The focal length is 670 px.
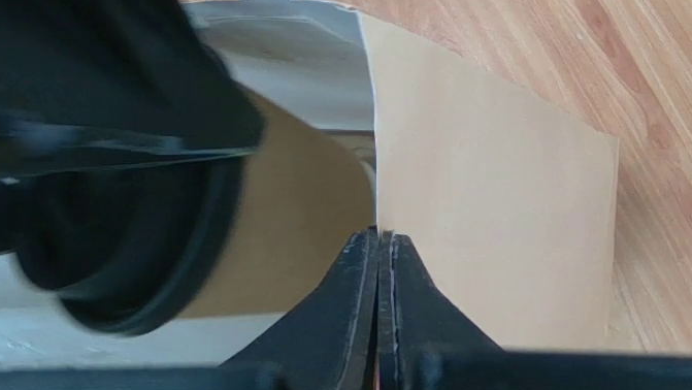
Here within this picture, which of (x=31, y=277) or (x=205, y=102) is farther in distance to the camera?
(x=31, y=277)

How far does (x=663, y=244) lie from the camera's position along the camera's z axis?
412 millimetres

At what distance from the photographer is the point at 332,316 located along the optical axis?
0.094 m

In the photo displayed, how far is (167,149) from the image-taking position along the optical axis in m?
0.140

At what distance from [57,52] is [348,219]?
0.402 ft

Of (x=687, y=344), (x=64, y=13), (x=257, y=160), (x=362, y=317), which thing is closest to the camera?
(x=362, y=317)

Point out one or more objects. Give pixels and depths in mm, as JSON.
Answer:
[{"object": "cup", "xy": [285, 218], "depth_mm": 193}]

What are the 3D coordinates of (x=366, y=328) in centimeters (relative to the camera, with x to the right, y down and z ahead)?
(0.3, 1.8, 9.1)

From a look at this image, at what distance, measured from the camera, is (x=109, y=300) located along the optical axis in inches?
6.98

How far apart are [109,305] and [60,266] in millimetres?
17

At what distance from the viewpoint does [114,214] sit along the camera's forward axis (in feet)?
0.564

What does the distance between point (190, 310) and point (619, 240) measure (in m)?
0.326

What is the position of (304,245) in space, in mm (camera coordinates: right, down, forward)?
(-12, 15, 204)

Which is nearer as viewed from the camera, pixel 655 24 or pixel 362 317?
pixel 362 317

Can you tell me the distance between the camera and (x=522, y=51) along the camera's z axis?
44.2 cm

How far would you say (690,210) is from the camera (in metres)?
0.408

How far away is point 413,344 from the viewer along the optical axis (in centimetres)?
8.3
